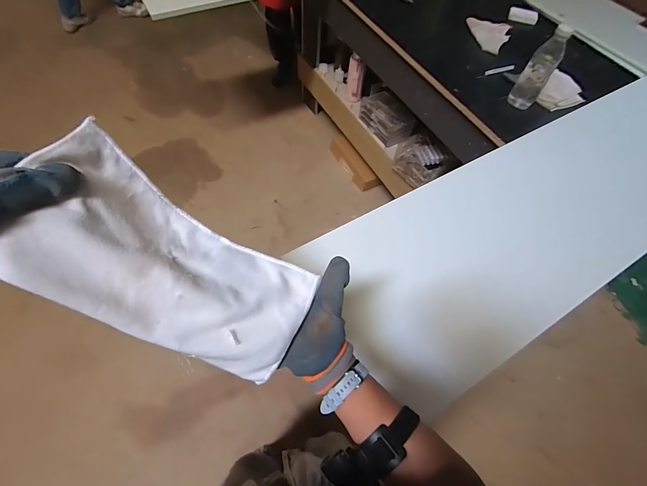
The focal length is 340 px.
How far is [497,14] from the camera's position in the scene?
4.024ft

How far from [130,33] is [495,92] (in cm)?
242.1

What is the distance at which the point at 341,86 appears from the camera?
1634 mm

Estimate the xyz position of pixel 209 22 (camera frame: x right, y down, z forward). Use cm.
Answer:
(-75.7, -145.7, 222.2)

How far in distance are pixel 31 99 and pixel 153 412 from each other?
1874 millimetres

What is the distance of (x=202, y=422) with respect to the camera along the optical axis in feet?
4.214

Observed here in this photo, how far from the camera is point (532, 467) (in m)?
1.427

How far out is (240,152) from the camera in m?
1.874

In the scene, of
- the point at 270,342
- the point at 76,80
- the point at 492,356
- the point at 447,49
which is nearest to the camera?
the point at 270,342

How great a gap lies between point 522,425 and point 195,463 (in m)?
1.350

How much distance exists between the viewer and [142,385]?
1.336m

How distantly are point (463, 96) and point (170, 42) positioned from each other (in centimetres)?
211.9

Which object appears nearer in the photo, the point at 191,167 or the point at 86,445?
the point at 86,445

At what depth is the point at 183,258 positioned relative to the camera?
0.340m

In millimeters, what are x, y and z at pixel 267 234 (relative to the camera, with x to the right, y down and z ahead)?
(-284, -41, 1704)

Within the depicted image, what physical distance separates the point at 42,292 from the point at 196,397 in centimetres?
122.4

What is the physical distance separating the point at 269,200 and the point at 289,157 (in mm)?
281

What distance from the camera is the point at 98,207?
0.294m

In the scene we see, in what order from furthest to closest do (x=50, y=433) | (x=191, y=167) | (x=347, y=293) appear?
(x=191, y=167) → (x=50, y=433) → (x=347, y=293)

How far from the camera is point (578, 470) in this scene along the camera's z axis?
142.1cm

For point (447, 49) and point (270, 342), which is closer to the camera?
point (270, 342)

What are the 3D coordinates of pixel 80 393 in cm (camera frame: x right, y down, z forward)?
(-95.8, 59.4, 132.2)

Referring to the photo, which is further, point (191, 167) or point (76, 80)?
point (76, 80)
